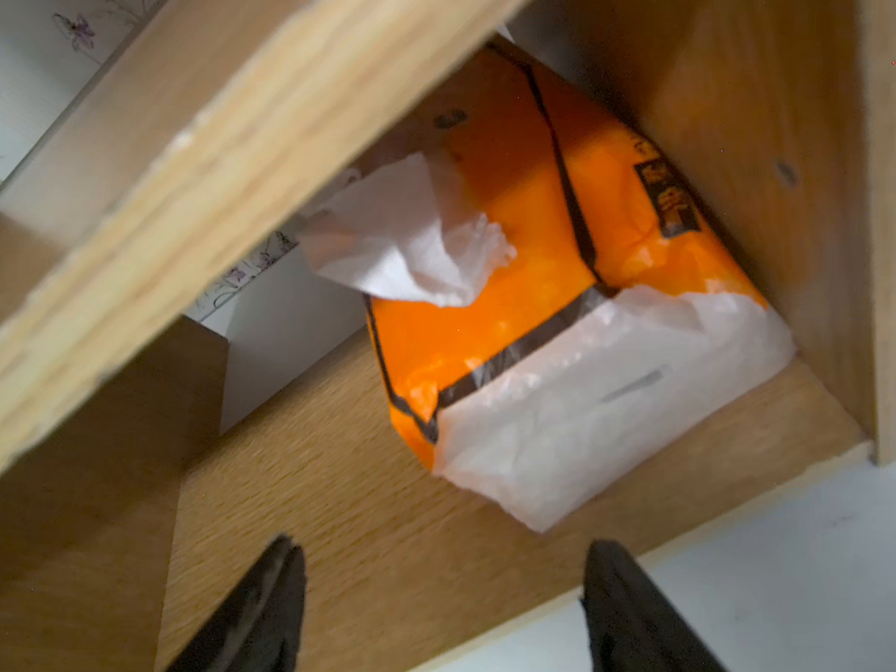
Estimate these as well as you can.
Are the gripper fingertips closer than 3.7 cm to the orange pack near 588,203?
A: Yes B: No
B
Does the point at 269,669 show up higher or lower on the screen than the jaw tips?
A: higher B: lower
B
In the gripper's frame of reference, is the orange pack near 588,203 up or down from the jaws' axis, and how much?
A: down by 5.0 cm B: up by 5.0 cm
B
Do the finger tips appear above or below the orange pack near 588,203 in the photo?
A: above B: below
B
